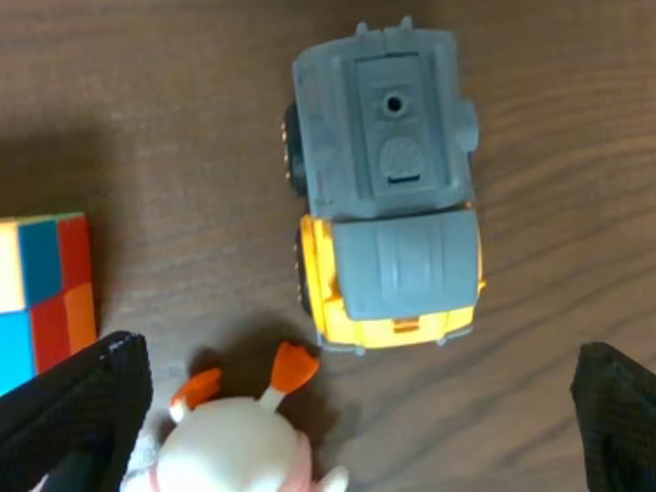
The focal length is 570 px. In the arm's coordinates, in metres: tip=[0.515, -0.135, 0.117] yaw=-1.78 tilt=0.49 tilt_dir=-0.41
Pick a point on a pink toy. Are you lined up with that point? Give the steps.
Pink toy: at (232, 449)
Spot straight below the gripper: (332, 306)
Offset right in the picture ~ -0.031 m
Offset up in the picture ~ -0.047 m
Picture right, in the arm's axes = (cos(yaw), sin(yaw)) = (cos(-1.78), sin(-1.78)) = (-0.208, -0.978)
Picture up, in the arm's axes = (-sin(yaw), cos(yaw)) = (0.978, -0.208)
Move = offset right * picture right + offset up * picture up = -0.031 * (-0.208, -0.978) + (-0.047) * (0.978, -0.208) = (-0.040, 0.040) m
New position = tip + move = (0.515, -0.135) + (-0.040, 0.040) = (0.475, -0.095) m
Length of the move = sqrt((-0.040)**2 + 0.040**2) = 0.057 m
Lined up (within 0.02 m)? 0.057 >= 0.02, so no
